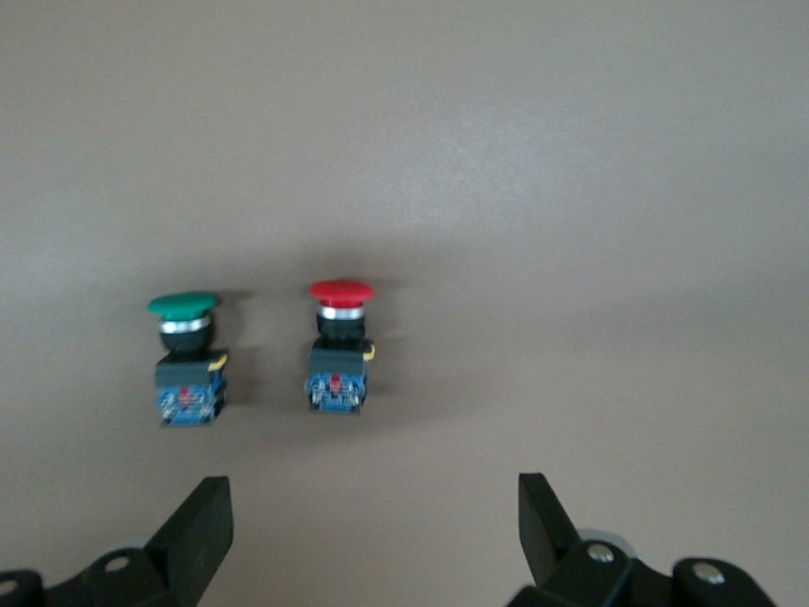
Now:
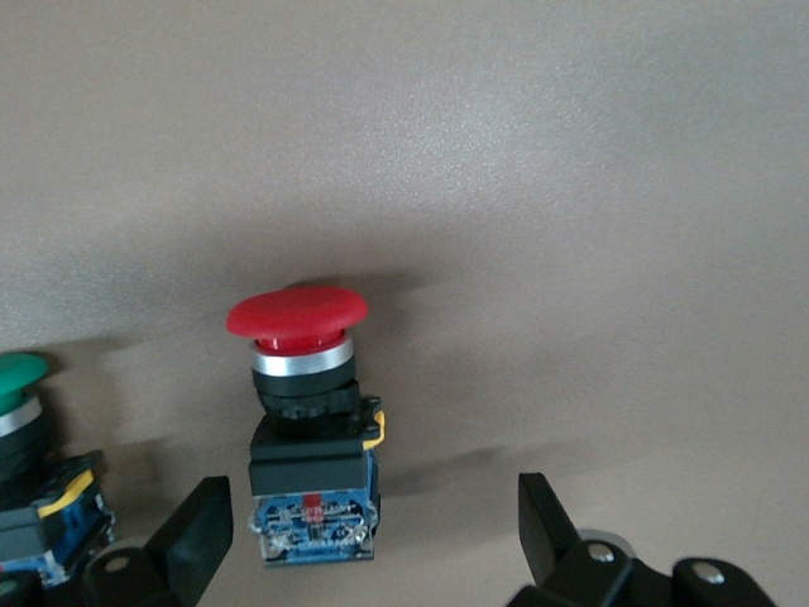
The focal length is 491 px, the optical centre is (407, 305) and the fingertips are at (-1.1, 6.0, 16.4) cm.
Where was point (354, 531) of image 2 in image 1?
[353, 398]
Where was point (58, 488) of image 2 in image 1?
[214, 359]
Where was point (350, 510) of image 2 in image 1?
[352, 386]
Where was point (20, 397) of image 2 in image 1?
[203, 313]
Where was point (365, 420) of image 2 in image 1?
[365, 347]
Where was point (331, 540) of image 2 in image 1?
[341, 401]
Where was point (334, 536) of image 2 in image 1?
[343, 399]
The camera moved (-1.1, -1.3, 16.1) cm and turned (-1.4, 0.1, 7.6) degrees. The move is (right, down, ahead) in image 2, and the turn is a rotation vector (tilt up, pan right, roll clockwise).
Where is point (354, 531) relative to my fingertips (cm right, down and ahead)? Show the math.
In image 1: (353, 398)
Lens distortion: small
With the camera's turn undone = (353, 398) rotated by (1.4, -0.1, -7.6) degrees = (364, 392)
Disparity in y = 392 - 531 = -139 px
Pixels from centre = 392 - 305 = 87 px
Depth = (focal length × move down - pixels from centre × move ahead) / disparity = (491 × (-1.3) - 87 × 16.1) / (-139) = (-638.3 - 1400.7) / (-139) = -2039 / (-139) = 14.7 cm
Right of the camera = (x - centre x) × depth / focal length = (354 - 407) × 14.7 / 491 = -1.6 cm
Down from the camera = (y - centre y) × depth / focal length = (531 - 305) × 14.7 / 491 = 6.8 cm
Offset = (right, down, depth) - fingertips = (-1.6, 6.8, 14.7) - (-1.1, 6.0, 16.4) = (-0.5, 0.8, -1.7) cm
Would the fingertips close on that exact spot? yes
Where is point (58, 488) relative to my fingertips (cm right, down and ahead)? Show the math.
In image 1: (214, 359)
Lens distortion: small
With the camera's turn undone = (214, 359) rotated by (1.4, -0.1, -7.6) degrees = (222, 372)
Disparity in x = 222 - 58 = 164 px
Pixels from centre = 222 - 407 = -185 px
Depth = (focal length × move right - pixels from centre × move ahead) / disparity = (491 × (-1.1) - (-185) × 16.1) / 164 = (-540.1 - (-2978.5)) / 164 = 2438.4 / 164 = 14.9 cm
Right of the camera = (x - centre x) × depth / focal length = (58 - 407) × 14.9 / 491 = -10.6 cm
Down from the camera = (y - centre y) × depth / focal length = (488 - 305) × 14.9 / 491 = 5.6 cm
Offset = (right, down, depth) - fingertips = (-10.6, 5.6, 14.9) - (-1.1, 6.0, 16.4) = (-9.5, -0.4, -1.5) cm
Would the fingertips close on that exact spot? no
